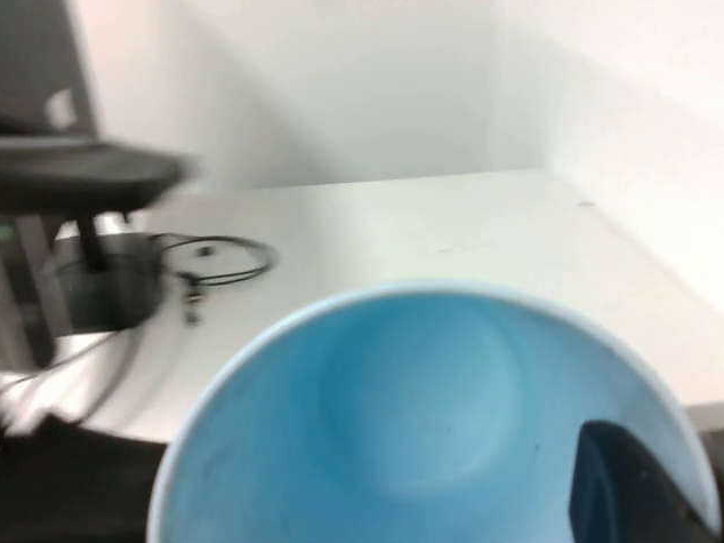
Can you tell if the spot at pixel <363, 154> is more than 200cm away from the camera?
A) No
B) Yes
A
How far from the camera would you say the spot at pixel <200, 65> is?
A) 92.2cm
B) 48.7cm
A
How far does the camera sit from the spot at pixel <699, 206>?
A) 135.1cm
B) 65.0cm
B
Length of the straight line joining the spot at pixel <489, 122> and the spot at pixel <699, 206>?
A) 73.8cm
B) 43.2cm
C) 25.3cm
B
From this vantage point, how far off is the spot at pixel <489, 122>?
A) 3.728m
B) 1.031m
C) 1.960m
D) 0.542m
B
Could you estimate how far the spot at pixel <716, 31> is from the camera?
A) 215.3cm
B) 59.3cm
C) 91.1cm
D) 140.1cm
B
